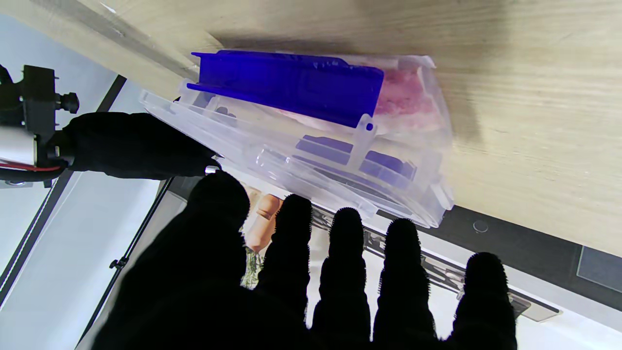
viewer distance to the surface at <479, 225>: 46.0 cm
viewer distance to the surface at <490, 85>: 12.9 cm
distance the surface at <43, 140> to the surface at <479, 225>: 57.6 cm
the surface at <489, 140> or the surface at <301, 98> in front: the surface at <301, 98>
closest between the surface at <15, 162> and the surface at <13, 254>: the surface at <15, 162>
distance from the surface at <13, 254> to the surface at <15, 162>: 109.8 cm
